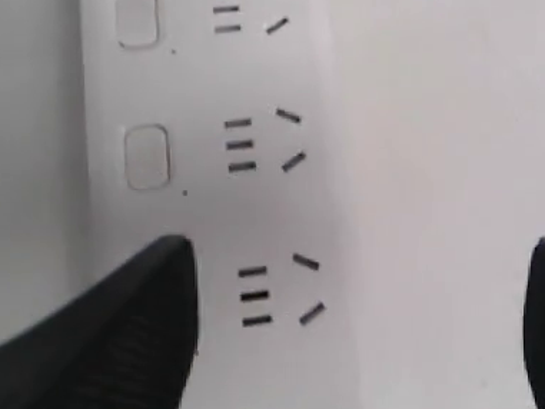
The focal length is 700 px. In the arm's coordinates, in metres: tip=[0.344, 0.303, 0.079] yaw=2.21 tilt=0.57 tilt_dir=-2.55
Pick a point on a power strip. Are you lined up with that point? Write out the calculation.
Power strip: pixel (212, 138)
Where the gripper would land: (344, 309)
Error right in the image: about -0.037 m
Error up in the image: about 0.046 m
Image right, in the arm's axes = (cos(yaw), sin(yaw)) = (cos(2.21), sin(2.21)) = (-0.597, 0.803)
Image up, in the arm's axes = (-sin(yaw), cos(yaw)) = (-0.803, -0.597)
Move = error right * image right + error up * image up = -0.037 * (-0.597, 0.803) + 0.046 * (-0.803, -0.597) = (-0.015, -0.057) m
New position = tip + move = (0.344, 0.303) + (-0.015, -0.057) = (0.329, 0.246) m
Distance to move = sqrt((-0.015)^2 + (-0.057)^2) = 0.059 m
Lined up (within 0.02 m)? 0.059 >= 0.02, so no
